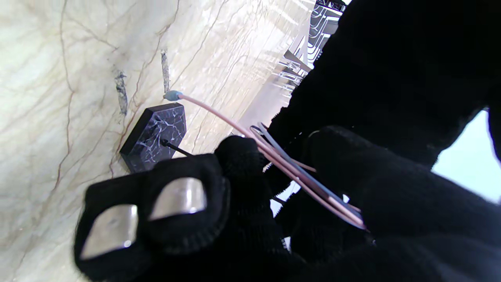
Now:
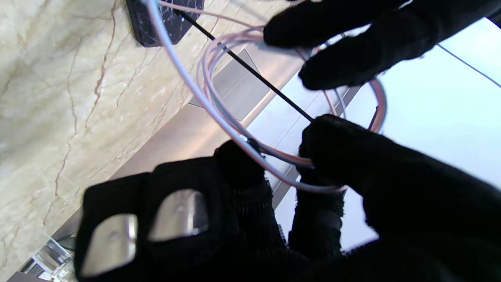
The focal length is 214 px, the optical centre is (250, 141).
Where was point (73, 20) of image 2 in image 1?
[76, 188]
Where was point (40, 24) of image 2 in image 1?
[49, 203]
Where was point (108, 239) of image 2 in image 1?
on the gripper
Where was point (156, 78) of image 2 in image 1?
hidden
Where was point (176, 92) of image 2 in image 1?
hidden
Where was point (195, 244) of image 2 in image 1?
on the gripper
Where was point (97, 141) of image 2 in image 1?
hidden
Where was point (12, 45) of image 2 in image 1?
[25, 229]
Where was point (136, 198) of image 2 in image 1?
on the gripper
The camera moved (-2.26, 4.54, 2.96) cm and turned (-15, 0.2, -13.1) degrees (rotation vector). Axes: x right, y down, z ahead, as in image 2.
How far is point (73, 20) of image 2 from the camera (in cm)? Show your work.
Same point in image 1: (76, 188)
Lens distortion: small
Corrected for the turn = (76, 188) rotated by (15, -0.2, 13.1) degrees = (75, 91)
Disparity in y = 91 - 20 = 71 px
Pixels from centre = 91 - 141 = -50 px
Depth = (focal length * move down - pixels from centre * move ahead) / disparity = (214 * 4.54 - (-50) * 2.96) / 71 = (971.56 - (-148)) / 71 = 1119.56 / 71 = 15.8 cm
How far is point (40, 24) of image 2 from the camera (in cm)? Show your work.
Same point in image 1: (49, 203)
Lens distortion: too large to triangulate
Depth by eye ≈ 13.8 cm
